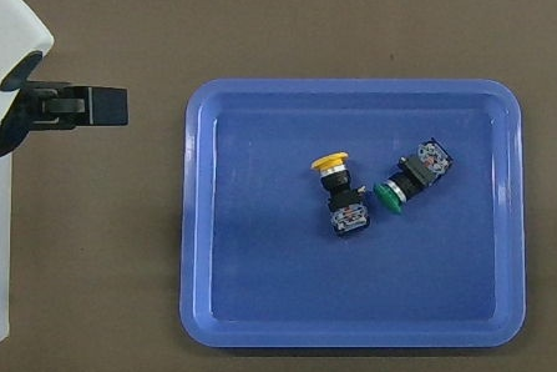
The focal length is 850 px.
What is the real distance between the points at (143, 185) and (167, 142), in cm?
5.0
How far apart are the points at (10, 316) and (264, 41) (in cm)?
37.9
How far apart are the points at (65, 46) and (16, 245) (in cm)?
21.2
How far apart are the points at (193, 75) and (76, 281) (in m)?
0.243
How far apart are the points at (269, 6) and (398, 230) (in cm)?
27.4
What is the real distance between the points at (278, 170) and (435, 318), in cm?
22.3
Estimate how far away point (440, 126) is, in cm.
89.0
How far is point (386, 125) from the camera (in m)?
0.891
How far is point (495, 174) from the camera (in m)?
0.877
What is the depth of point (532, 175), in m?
0.881
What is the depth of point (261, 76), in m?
0.889
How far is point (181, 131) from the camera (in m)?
0.880
